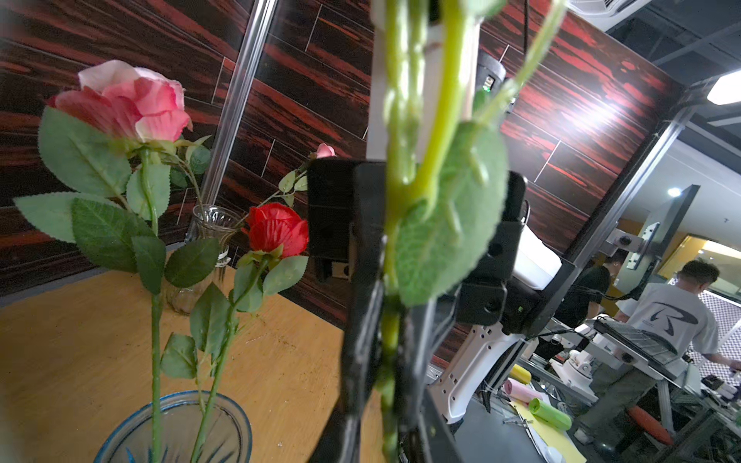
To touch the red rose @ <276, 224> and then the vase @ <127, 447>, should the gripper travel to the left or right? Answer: left
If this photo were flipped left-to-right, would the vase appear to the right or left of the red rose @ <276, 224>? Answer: right
